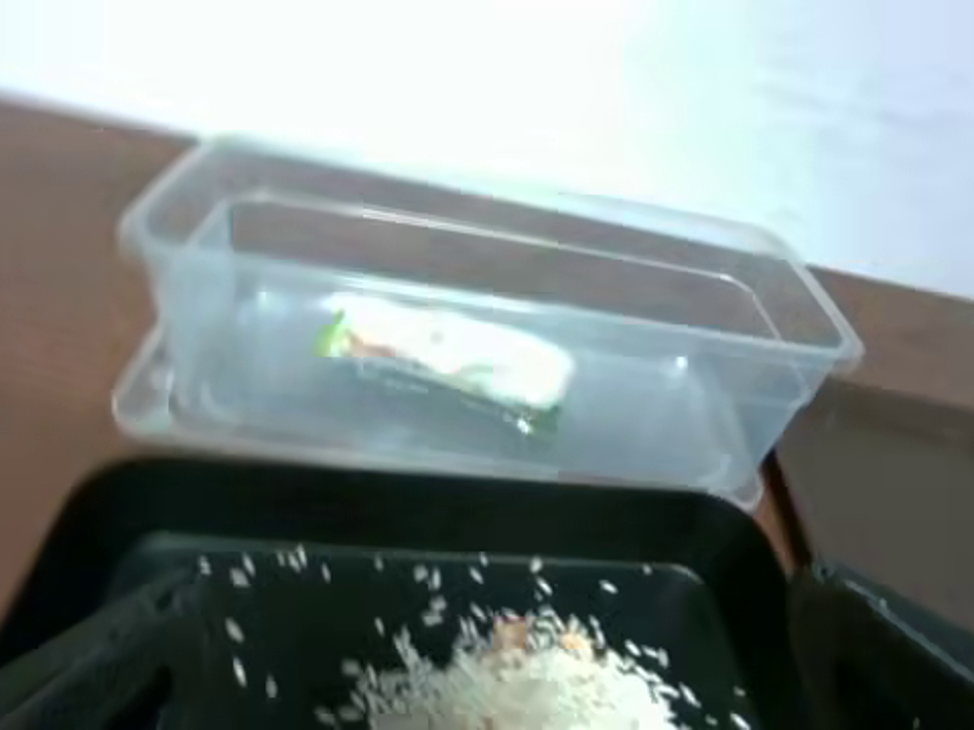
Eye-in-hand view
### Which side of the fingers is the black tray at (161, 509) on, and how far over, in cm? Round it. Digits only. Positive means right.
-13

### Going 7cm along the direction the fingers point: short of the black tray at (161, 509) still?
yes

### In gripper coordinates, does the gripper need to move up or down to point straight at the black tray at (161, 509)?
down

